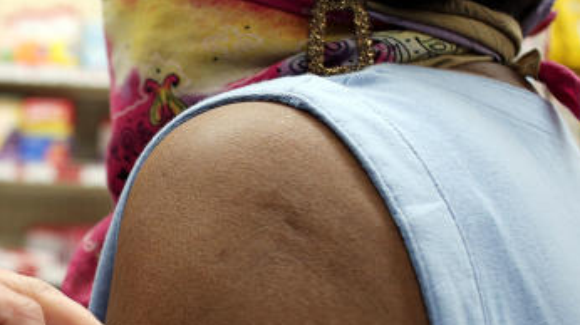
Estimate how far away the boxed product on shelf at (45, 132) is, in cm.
418.0
